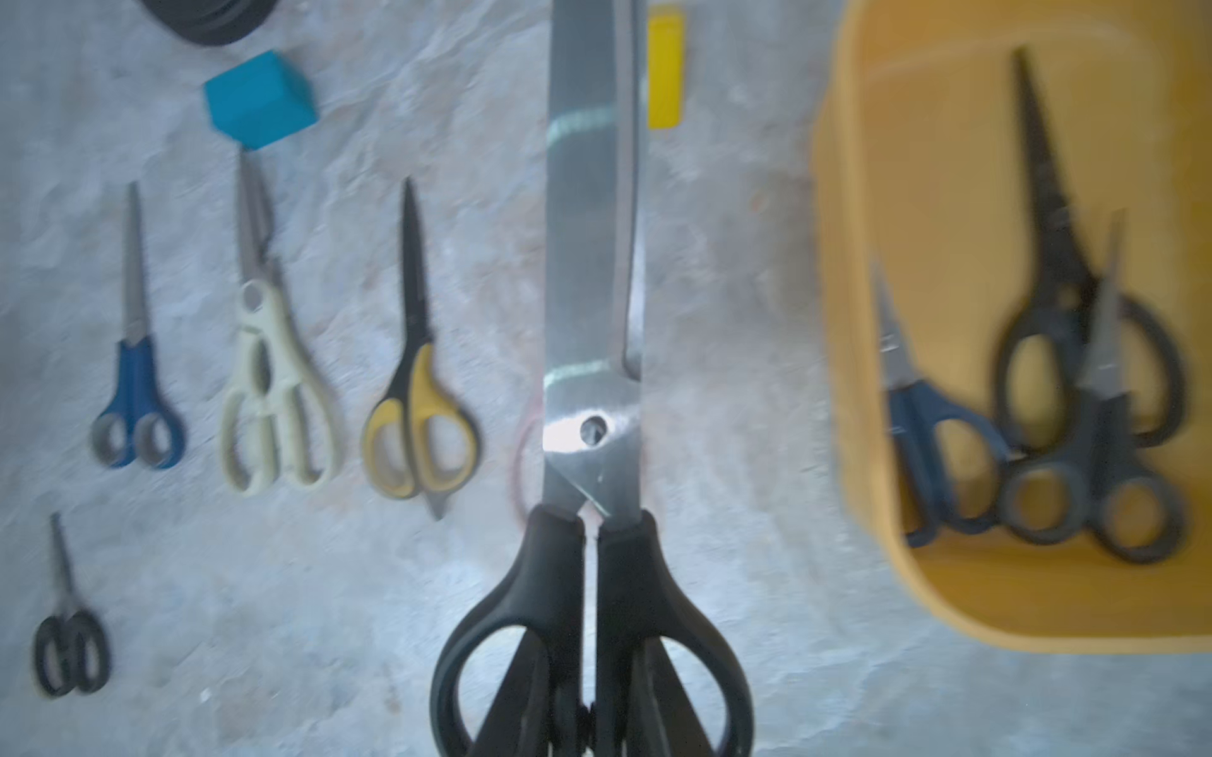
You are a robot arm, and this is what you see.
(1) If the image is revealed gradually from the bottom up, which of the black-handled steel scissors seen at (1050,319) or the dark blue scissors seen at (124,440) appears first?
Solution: the dark blue scissors
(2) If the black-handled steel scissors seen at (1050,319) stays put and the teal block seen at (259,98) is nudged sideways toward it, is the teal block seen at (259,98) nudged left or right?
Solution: right
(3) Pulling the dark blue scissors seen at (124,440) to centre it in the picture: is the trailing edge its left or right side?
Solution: left
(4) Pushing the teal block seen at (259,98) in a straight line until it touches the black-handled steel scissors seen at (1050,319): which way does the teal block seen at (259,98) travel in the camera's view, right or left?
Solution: right
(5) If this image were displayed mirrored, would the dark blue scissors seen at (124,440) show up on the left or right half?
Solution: right
